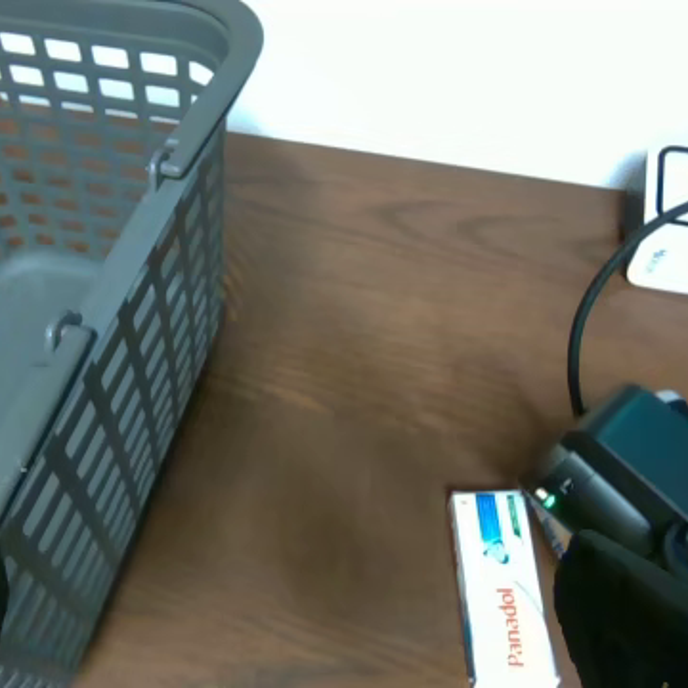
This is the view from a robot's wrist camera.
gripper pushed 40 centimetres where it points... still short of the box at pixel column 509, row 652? Nope.
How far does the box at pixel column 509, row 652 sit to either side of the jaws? Right: 0.146 metres.
